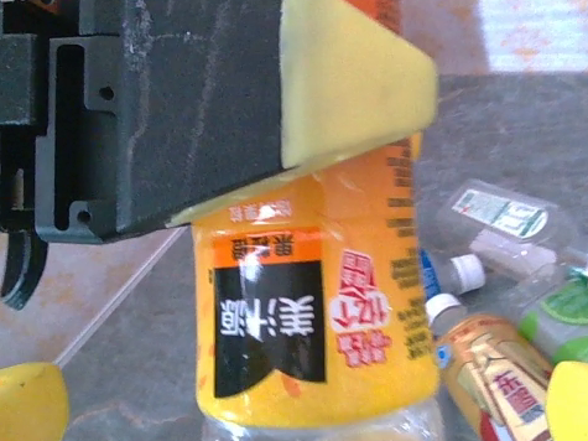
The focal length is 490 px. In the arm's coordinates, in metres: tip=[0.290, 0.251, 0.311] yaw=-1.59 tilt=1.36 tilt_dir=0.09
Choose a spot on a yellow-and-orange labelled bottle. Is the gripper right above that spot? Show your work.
Yellow-and-orange labelled bottle: pixel (300, 318)
Going straight down, the gripper lands at: (347, 427)
Offset right in the picture ≈ -0.003 m
Offset up in the picture ≈ 0.018 m
Picture right, in the arm's axes = (cos(yaw), sin(yaw)) = (cos(-1.59), sin(-1.59)) = (-0.019, -1.000)
Picture up, in the arm's axes = (-sin(yaw), cos(yaw)) = (1.000, -0.019)
Move = offset right × picture right + offset up × picture up = -0.003 × (-0.019, -1.000) + 0.018 × (1.000, -0.019) = (0.018, 0.003) m
Goal = tip + move = (0.290, 0.251) + (0.018, 0.003) = (0.308, 0.254) m
Length of the move = √(0.018² + 0.003²) = 0.018 m
Lined up (within 0.02 m)? 0.018 < 0.02, so yes
